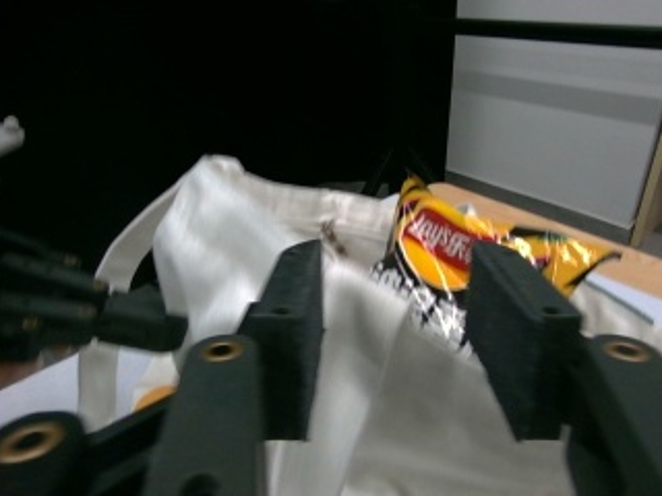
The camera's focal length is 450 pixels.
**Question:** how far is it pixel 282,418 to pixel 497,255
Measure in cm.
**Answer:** 5.7 cm

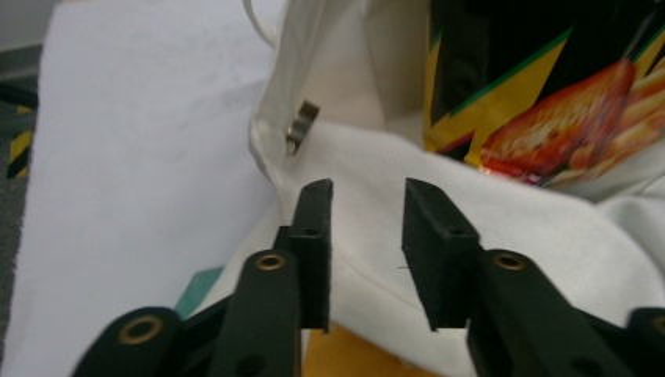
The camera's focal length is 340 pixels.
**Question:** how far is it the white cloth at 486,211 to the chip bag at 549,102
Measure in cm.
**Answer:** 4.8 cm

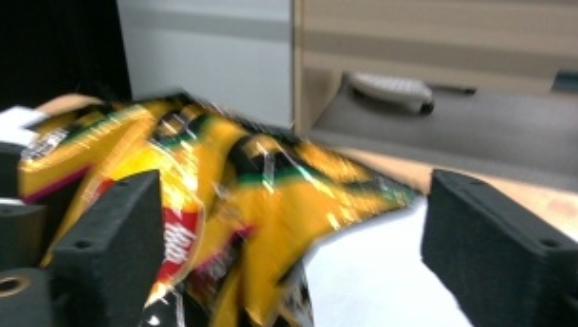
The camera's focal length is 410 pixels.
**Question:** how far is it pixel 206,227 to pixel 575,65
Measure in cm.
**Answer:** 136.9 cm

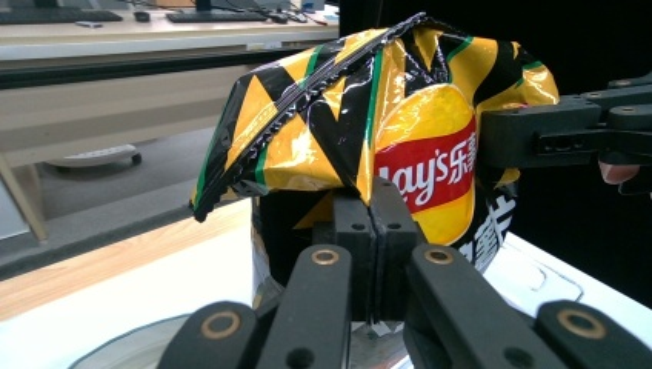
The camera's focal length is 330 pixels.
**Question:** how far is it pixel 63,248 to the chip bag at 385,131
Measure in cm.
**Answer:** 156.3 cm

